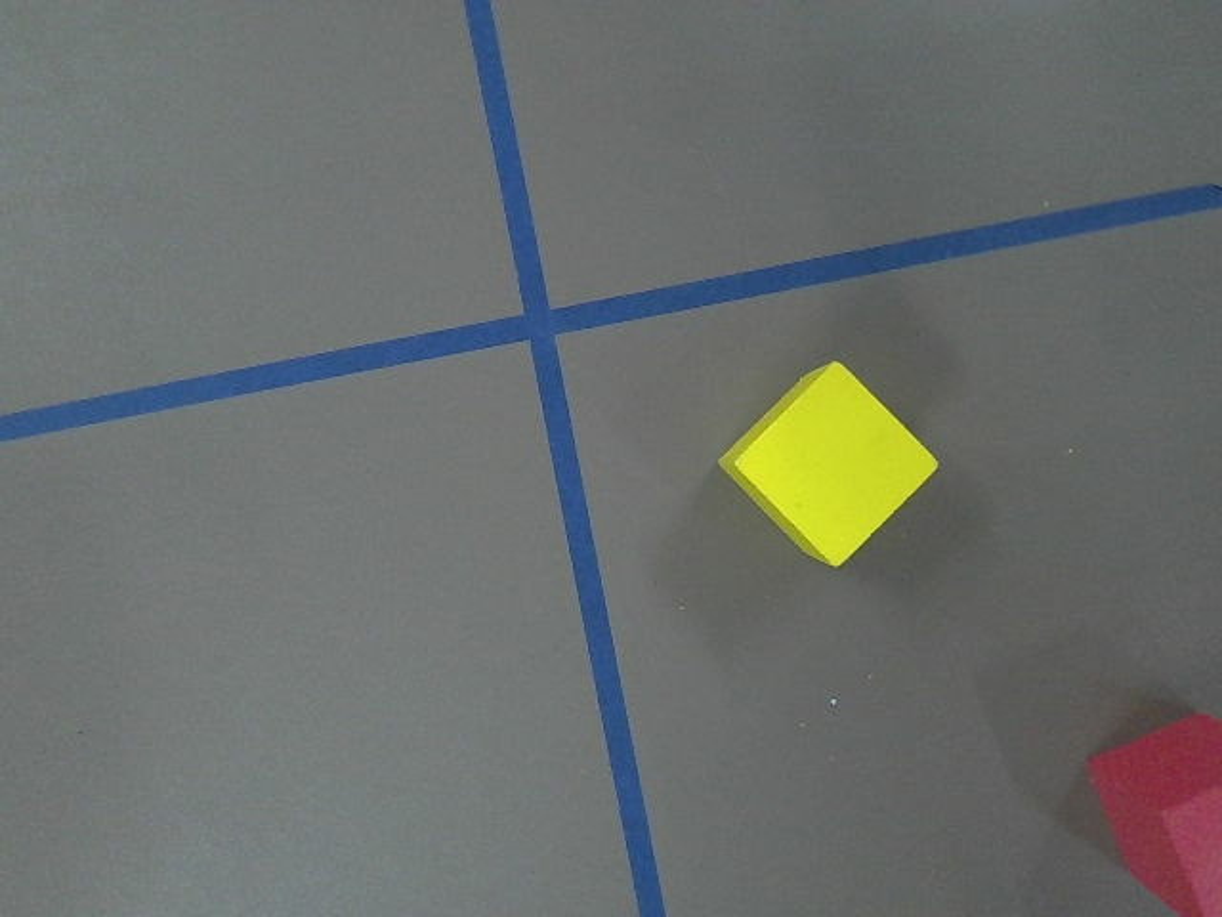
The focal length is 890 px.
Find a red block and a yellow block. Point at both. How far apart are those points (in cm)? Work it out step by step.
Red block: pixel (1159, 782), depth ≈ 31.1 cm
Yellow block: pixel (829, 463), depth ≈ 29.2 cm
Gap across the image ≈ 16.5 cm
Depth gap = 31.1 − 29.2 = 1.9 cm
Straight-line distance = √(gap across the image² + depth gap²) = √(16.5² + 1.9²) = 16.6 cm
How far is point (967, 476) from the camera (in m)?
0.342
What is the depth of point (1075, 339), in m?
0.341
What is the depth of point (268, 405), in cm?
34.1
